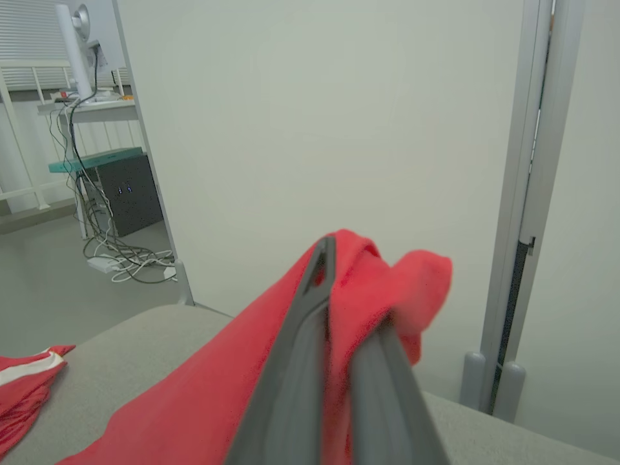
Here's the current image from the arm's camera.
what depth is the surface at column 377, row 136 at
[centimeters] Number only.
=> 58.6
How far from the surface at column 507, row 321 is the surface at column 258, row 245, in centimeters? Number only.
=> 61.6
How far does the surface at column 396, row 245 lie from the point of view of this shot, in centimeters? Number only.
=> 62.9
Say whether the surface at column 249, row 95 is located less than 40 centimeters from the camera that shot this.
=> No.
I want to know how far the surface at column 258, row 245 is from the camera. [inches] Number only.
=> 34.6
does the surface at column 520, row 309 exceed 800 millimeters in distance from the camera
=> No.
